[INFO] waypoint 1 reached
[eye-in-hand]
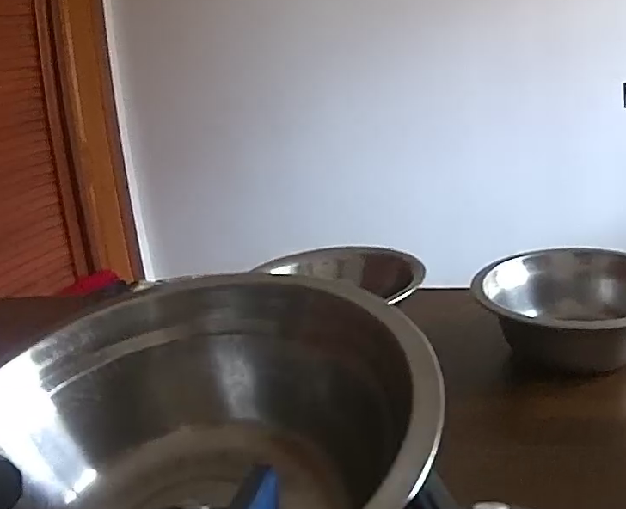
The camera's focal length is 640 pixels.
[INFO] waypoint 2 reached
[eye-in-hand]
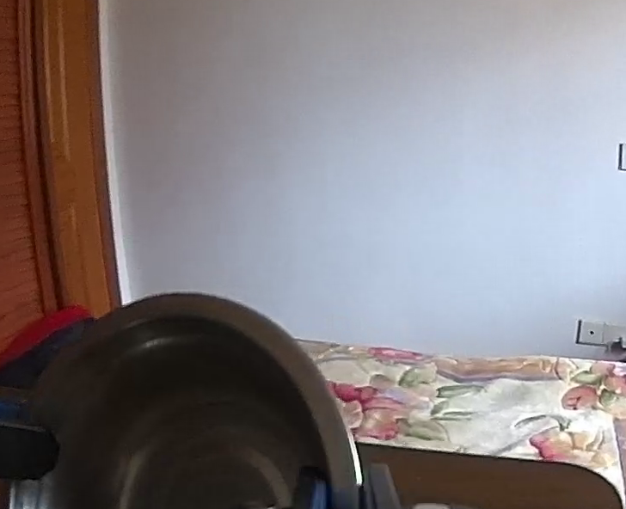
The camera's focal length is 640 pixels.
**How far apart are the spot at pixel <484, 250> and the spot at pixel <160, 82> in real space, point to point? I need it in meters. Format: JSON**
{"result_m": 1.47}

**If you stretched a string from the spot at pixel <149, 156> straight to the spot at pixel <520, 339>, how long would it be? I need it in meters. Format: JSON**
{"result_m": 1.68}

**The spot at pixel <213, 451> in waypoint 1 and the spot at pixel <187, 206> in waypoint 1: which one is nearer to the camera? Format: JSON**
{"result": "spot at pixel <213, 451> in waypoint 1"}

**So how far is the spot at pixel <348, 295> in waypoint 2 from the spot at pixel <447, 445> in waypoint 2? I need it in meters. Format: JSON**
{"result_m": 1.35}

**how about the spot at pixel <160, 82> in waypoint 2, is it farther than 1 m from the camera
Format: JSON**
{"result": true}

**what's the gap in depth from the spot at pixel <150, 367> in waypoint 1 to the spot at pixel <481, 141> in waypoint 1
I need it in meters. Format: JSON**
{"result_m": 1.98}

